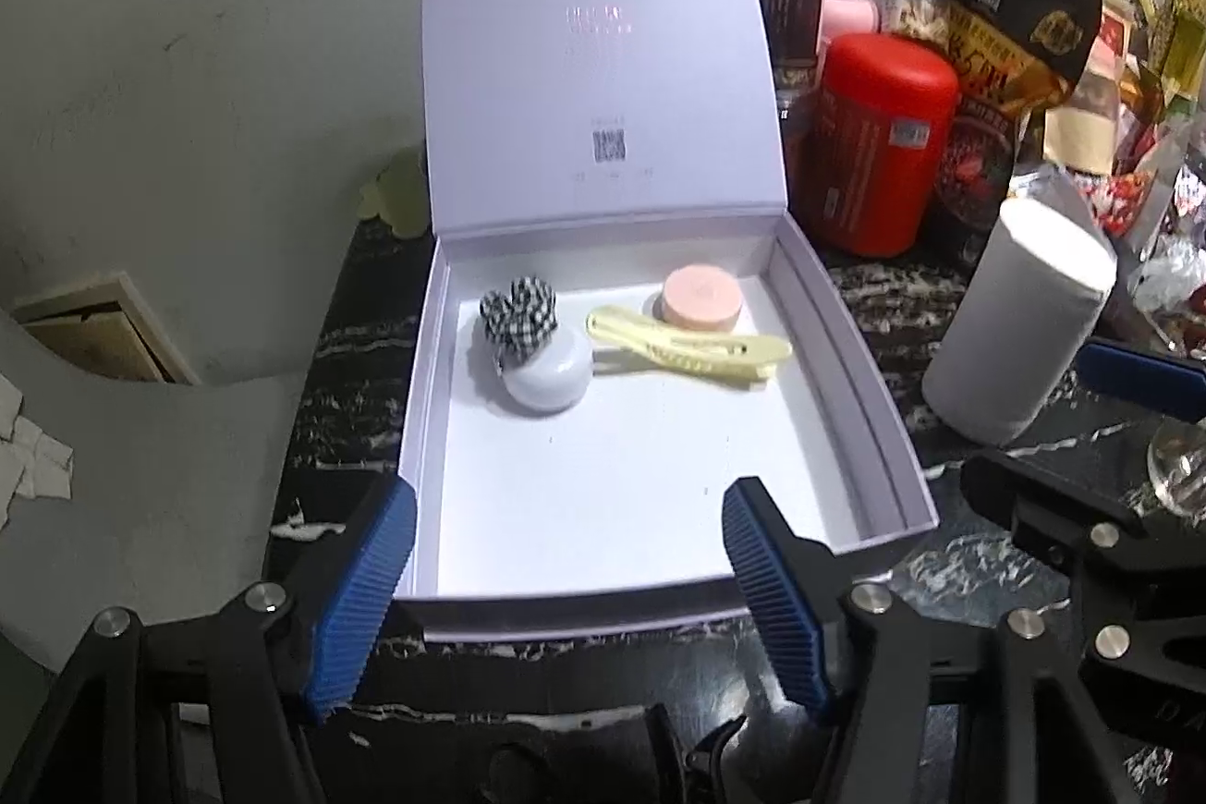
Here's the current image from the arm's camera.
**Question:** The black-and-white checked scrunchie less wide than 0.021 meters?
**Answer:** no

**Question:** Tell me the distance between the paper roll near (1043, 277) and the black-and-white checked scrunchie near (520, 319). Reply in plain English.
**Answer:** About 0.258 meters apart.

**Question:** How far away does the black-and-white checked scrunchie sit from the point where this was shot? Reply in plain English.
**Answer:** Roughly 0.278 meters from the viewpoint.

